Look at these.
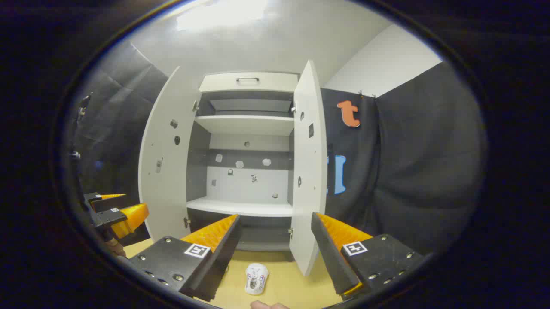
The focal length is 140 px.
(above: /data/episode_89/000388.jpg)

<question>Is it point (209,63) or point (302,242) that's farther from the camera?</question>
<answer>point (209,63)</answer>
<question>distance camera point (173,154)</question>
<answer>41.4cm</answer>
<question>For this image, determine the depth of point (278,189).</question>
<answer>82.8cm</answer>
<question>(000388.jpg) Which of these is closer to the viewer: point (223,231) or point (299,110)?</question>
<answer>point (223,231)</answer>
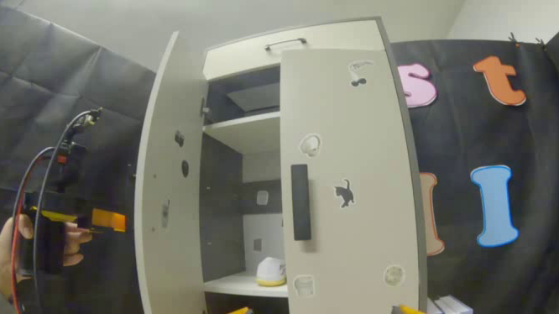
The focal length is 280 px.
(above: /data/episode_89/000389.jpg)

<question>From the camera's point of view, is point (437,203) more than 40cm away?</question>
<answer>yes</answer>
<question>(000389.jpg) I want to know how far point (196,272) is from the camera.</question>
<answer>56.3cm</answer>
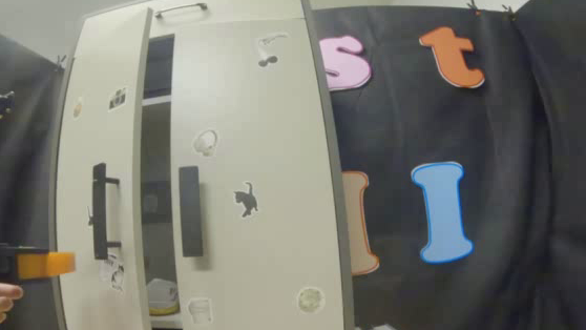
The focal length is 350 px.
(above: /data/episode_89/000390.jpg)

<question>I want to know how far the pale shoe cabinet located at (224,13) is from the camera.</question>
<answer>65.4cm</answer>
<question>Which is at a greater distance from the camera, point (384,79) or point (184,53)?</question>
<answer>point (384,79)</answer>
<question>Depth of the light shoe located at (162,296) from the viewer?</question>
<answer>55.1cm</answer>
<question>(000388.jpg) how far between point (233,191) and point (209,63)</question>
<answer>221.5cm</answer>
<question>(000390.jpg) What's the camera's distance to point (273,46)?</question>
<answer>59.6cm</answer>
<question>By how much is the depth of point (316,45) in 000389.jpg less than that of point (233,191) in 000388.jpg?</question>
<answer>11.4cm</answer>
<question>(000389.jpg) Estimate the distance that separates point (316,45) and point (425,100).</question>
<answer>52.5cm</answer>
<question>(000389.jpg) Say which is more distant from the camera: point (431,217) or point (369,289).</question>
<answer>point (431,217)</answer>
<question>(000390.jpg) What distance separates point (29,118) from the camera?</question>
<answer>93.0cm</answer>
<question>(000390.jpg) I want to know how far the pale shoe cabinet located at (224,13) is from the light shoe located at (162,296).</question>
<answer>67.3cm</answer>
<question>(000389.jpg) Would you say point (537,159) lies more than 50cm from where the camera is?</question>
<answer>yes</answer>
